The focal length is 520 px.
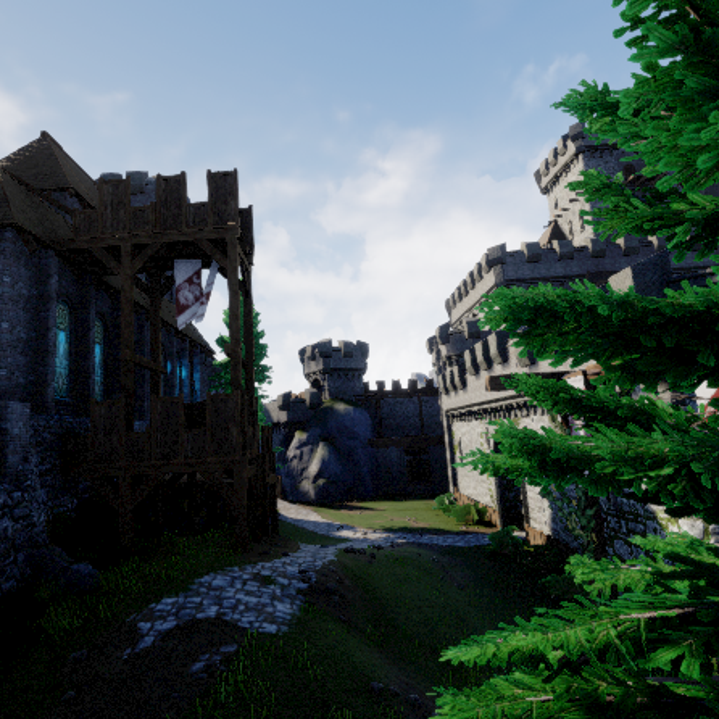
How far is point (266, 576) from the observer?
45.7 feet

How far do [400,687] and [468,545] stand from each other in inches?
835

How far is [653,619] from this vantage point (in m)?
2.77

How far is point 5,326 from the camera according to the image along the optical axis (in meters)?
15.1

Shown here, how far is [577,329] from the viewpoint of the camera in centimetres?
295

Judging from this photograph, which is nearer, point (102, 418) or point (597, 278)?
point (102, 418)

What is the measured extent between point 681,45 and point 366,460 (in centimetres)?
5424

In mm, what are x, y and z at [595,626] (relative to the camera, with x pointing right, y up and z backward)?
(1150, -1316, -2718)

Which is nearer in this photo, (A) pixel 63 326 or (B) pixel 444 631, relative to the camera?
(B) pixel 444 631

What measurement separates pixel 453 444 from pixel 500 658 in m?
47.1

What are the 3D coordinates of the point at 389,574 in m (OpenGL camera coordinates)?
(1.02, -7.91, -19.38)

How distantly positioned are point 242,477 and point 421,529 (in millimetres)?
22639

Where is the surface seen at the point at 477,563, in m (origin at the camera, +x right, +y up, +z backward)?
(5.73, -10.06, -26.50)

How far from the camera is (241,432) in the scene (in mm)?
17073

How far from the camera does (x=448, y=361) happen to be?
2229 inches

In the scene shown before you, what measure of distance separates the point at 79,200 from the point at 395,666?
26.3 m

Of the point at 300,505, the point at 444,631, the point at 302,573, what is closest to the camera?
the point at 302,573

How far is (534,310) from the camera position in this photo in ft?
9.48

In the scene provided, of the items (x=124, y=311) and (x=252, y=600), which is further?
(x=124, y=311)

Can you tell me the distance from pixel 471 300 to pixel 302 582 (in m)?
50.3

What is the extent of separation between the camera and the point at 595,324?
2.92 meters

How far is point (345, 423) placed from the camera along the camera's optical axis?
186ft

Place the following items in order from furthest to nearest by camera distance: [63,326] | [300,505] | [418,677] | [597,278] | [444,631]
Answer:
[597,278] → [300,505] → [63,326] → [444,631] → [418,677]
